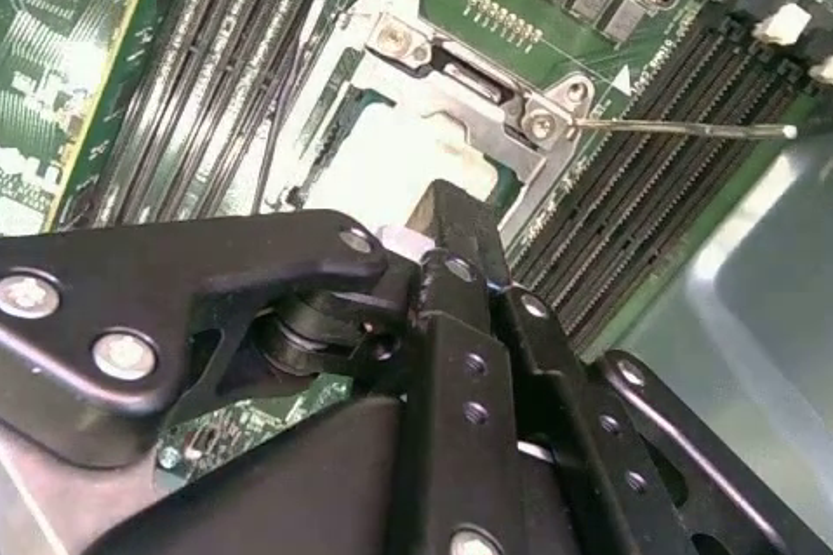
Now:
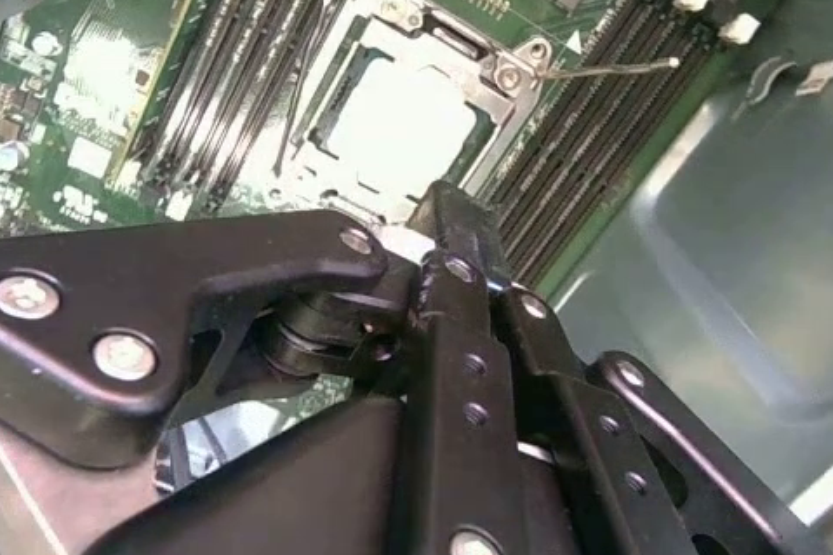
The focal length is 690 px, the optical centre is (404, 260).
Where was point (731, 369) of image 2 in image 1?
out of view
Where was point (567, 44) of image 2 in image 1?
[614, 83]
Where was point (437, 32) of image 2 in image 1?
[449, 69]
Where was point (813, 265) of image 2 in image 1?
out of view
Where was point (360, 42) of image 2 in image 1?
[352, 82]
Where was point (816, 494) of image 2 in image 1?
out of view
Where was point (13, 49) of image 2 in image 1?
out of view
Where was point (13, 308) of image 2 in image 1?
on the gripper
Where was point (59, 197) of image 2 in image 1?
out of view
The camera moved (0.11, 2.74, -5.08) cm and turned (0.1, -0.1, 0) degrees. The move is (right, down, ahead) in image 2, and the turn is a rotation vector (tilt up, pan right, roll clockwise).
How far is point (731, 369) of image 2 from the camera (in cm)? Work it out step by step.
Match in image 1: out of view, so can't triangulate
Depth ≈ 18.8 cm
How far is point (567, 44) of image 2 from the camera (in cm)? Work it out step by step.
Match in image 1: (614, 83)
Lens distortion: small
Corrected for the turn = (614, 83) rotated by (-0.1, 0.1, 0) degrees = (615, 84)
Shift in x = 615 − 567 = 48 px
Pixels from centre = 615 − 404 = 211 px
Depth = (focal length × move right − pixels from centre × move ahead) / shift = (690 × 0.11 − 211 × (-5.08)) / 48 = (75.9 − (-1071.88)) / 48 = 1147.78 / 48 = 23.9 cm
